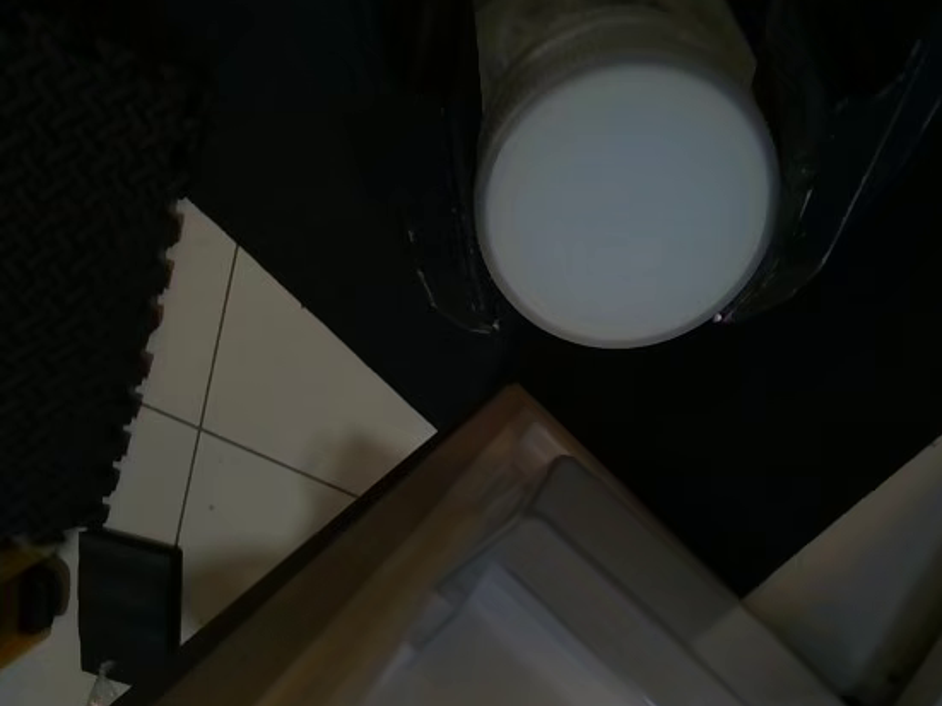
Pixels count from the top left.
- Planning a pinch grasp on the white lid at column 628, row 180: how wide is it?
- About 3.2 cm
